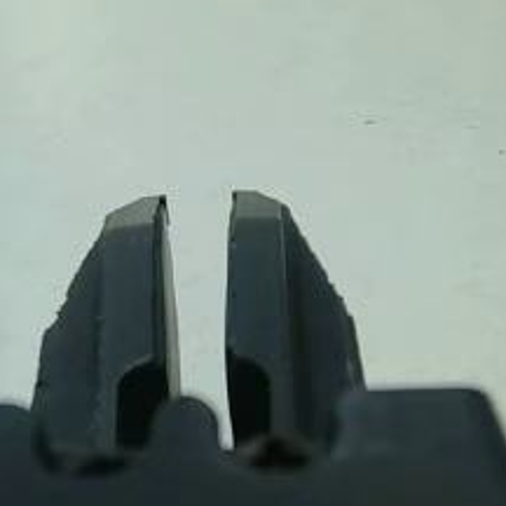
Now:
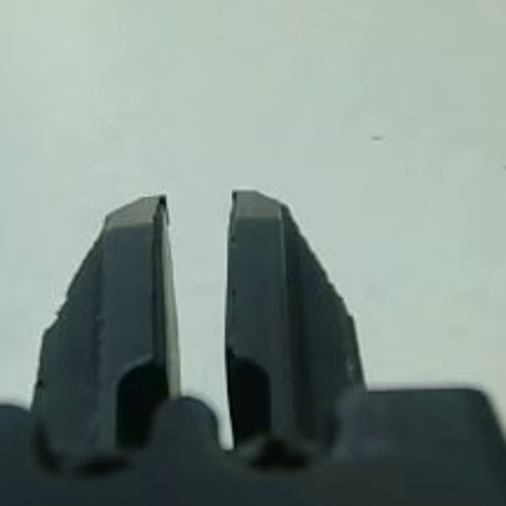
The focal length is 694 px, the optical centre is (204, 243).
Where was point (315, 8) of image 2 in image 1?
out of view
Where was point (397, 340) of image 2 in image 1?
[389, 332]
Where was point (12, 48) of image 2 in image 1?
out of view
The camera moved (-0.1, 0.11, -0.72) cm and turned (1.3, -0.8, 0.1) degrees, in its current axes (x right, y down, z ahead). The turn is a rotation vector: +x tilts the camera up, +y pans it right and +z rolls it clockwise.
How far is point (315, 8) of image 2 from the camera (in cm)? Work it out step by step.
Match in image 1: out of view, so can't triangulate
Depth ≈ 39.1 cm
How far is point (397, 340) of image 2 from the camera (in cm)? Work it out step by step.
Match in image 1: (389, 332)
Lens distortion: small
Without the rotation = (389, 332) rotated by (-1.3, 0.8, -0.1) degrees = (400, 348)
Parallax in y = 348 − 340 = 8 px, too small to triangulate
Depth ≈ 18.8 cm
